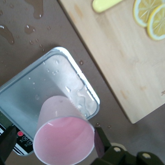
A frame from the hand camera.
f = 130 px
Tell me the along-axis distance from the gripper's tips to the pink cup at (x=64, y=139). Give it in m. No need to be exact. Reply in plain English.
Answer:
Projected onto the approach axis, the distance from the fingertips to the pink cup at (x=64, y=139) comes to 0.03m.
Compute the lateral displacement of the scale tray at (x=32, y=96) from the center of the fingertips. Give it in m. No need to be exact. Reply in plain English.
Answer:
The lateral shift required before the jaws line up with the scale tray at (x=32, y=96) is 0.04m left.
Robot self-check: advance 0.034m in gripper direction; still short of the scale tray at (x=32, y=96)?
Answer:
yes
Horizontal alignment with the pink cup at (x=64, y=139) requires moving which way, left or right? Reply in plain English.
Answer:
From the hand's current position, the pink cup at (x=64, y=139) is to the right.
